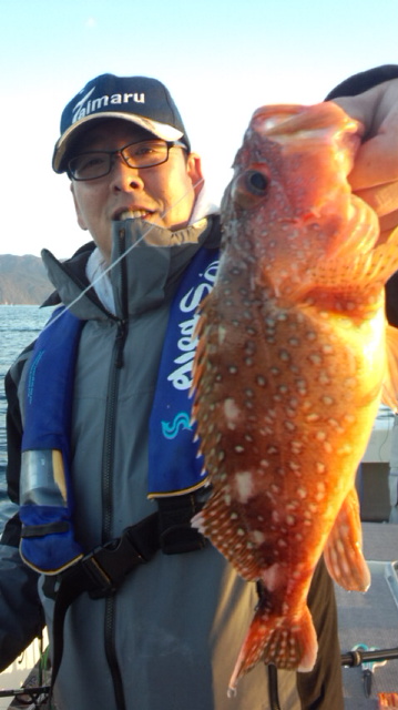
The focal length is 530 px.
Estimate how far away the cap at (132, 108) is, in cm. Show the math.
Opposite edges: (52, 155), (186, 131)
True size ≈ 18.3 cm
Size in the image = √((186 − 52)² + (155 − 131)²) = 136 px
Distance from the camera = focal length × true size ÷ size in the image = 530 × 18.3 ÷ 136 = 71.3 cm
